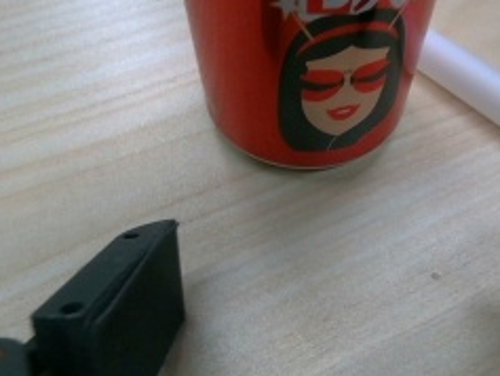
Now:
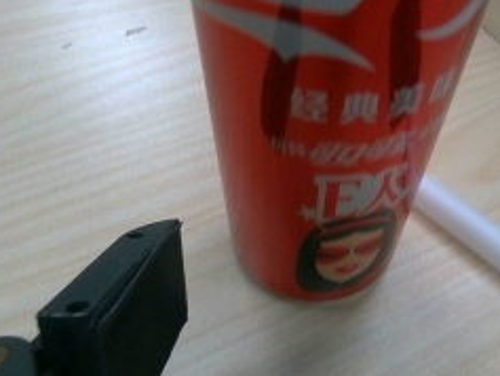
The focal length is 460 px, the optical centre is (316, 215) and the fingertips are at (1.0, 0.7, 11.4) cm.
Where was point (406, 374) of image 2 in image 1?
[413, 253]
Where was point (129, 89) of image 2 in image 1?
out of view
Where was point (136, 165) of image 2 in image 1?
[97, 29]
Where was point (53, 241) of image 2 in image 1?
out of view
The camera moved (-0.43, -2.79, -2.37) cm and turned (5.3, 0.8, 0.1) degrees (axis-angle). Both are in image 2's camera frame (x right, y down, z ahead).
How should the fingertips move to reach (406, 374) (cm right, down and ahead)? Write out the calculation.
In image 1: (413, 253)
Lens distortion: small
Corrected for the turn = (413, 253) rotated by (-5.3, -0.8, -0.1) degrees = (408, 296)
Shift in y = 296 - 374 = -78 px
Pixels from centre = 296 - 215 = 81 px
Depth = (focal length * move down - pixels from centre * move ahead) / shift = (460 * (-2.79) - 81 * (-2.37)) / (-78) = (-1283.4 - (-191.97)) / (-78) = -1091.43 / (-78) = 14.0 cm
Right of the camera = (x - centre x) * depth / focal length = (406 - 316) * 14.0 / 460 = 2.7 cm
Down from the camera = (y - centre y) * depth / focal length = (374 - 215) * 14.0 / 460 = 4.8 cm
From the fingertips = (right, down, depth) - fingertips = (2.7, 4.8, 14.0) - (1.0, 0.7, 11.4) = (1.7, 4.1, 2.6) cm
Between the fingers? no
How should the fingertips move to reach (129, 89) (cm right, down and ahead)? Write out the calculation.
In image 1: out of view, so can't triangulate
Estimated depth ≈ 20.2 cm
Right of the camera = (x - centre x) * depth / focal length = (129 - 316) * 20.2 / 460 = -8.2 cm
Down from the camera = (y - centre y) * depth / focal length = (89 - 215) * 20.2 / 460 = -5.5 cm
From the fingertips = (right, down, depth) - fingertips = (-8.2, -5.5, 20.2) - (1.0, 0.7, 11.4) = (-9.2, -6.2, 8.8) cm
Between the fingers? no
